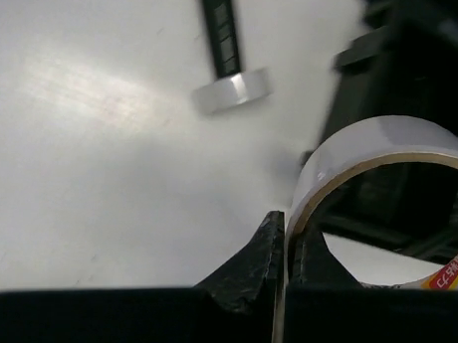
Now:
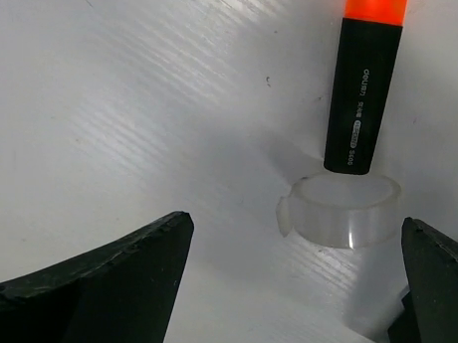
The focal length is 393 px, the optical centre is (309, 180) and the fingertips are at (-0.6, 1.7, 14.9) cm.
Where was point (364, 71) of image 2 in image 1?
[217, 9]
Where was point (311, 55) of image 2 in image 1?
[181, 13]
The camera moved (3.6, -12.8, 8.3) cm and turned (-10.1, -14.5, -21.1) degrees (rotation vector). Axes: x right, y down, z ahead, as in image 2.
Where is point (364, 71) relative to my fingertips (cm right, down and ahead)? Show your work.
In image 1: (217, 9)
Lens distortion: small
Corrected for the turn = (217, 9) rotated by (10.1, 14.5, 21.1) degrees = (399, -84)
Shift in y = -84 - 71 = -155 px
Pixels from centre = -84 - 180 = -264 px
Depth = (focal length · move down - pixels from centre · move ahead) / shift = (393 · (-12.8) - (-264) · 8.3) / (-155) = (-5030.4 - (-2191.2)) / (-155) = -2839.2 / (-155) = 18.3 cm
Right of the camera = (x - centre x) · depth / focal length = (364 - 309) · 18.3 / 393 = 2.6 cm
Down from the camera = (y - centre y) · depth / focal length = (71 - 180) · 18.3 / 393 = -5.1 cm
From the fingertips = (right, down, depth) - fingertips = (2.6, -5.1, 18.3) - (-0.6, 1.7, 14.9) = (3.2, -6.8, 3.4) cm
Would closing now pinch that exact spot? no
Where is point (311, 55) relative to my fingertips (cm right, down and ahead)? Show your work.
In image 1: (181, 13)
Lens distortion: small
Corrected for the turn = (181, 13) rotated by (10.1, 14.5, 21.1) degrees = (361, -89)
Shift in y = -89 - 55 = -144 px
Pixels from centre = -89 - 180 = -269 px
Depth = (focal length · move down - pixels from centre · move ahead) / shift = (393 · (-12.8) - (-269) · 8.3) / (-144) = (-5030.4 - (-2232.7)) / (-144) = -2797.7 / (-144) = 19.4 cm
Right of the camera = (x - centre x) · depth / focal length = (311 - 309) · 19.4 / 393 = 0.1 cm
Down from the camera = (y - centre y) · depth / focal length = (55 - 180) · 19.4 / 393 = -6.2 cm
From the fingertips = (right, down, depth) - fingertips = (0.1, -6.2, 19.4) - (-0.6, 1.7, 14.9) = (0.7, -7.9, 4.5) cm
Would closing now pinch that exact spot? no
